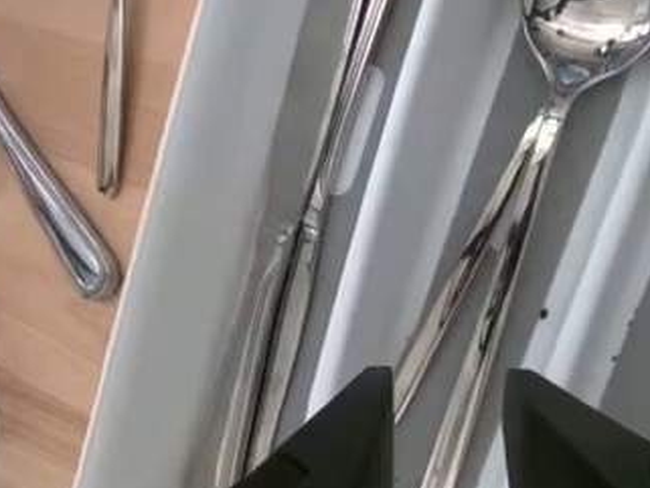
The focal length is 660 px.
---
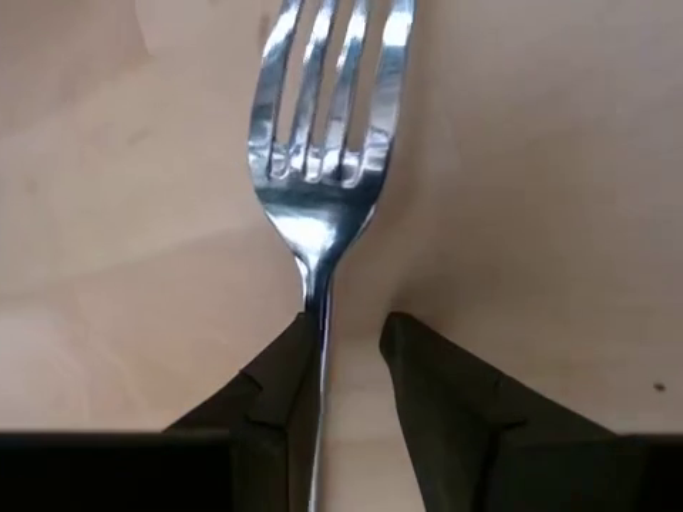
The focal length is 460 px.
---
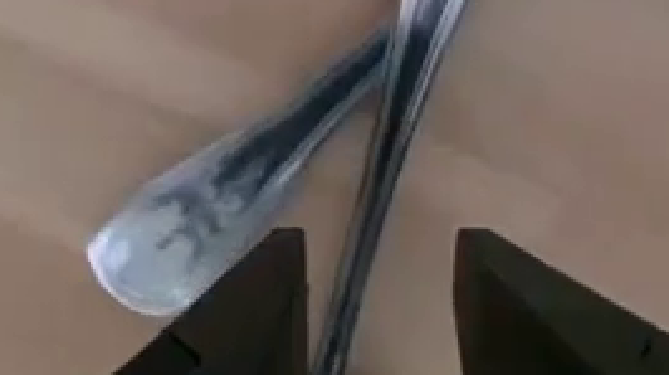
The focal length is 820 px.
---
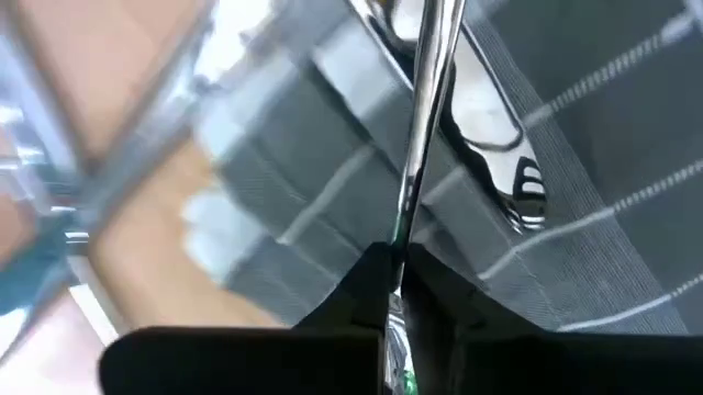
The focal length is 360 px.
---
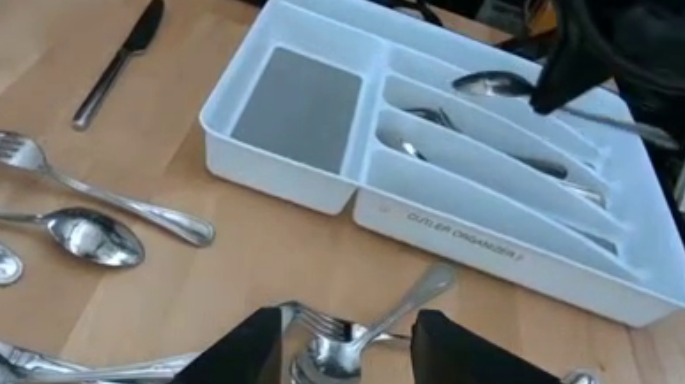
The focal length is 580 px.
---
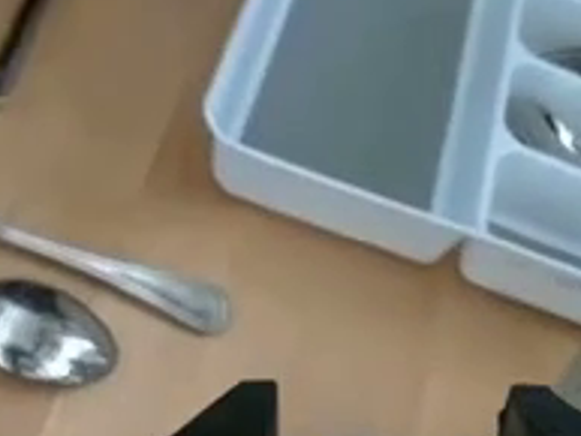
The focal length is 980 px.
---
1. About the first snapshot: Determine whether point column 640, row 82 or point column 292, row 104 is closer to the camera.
point column 640, row 82
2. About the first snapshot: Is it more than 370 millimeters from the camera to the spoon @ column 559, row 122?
No
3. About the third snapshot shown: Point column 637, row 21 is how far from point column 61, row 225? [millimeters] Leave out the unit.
115
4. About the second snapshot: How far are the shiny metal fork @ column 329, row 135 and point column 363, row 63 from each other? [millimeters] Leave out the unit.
16
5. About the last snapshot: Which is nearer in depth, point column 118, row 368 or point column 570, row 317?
point column 118, row 368
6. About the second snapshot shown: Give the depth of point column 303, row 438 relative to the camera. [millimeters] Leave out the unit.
71
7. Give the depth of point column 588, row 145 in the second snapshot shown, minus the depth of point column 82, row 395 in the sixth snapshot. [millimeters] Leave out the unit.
-284
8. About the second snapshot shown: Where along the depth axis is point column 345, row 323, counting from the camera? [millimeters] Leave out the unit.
103
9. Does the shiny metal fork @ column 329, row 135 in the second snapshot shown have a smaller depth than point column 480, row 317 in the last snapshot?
Yes
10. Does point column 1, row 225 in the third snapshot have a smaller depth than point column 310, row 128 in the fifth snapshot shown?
Yes
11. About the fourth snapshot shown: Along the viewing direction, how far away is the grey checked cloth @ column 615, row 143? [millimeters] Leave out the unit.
86
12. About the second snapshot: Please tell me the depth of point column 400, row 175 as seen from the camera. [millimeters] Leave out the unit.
93
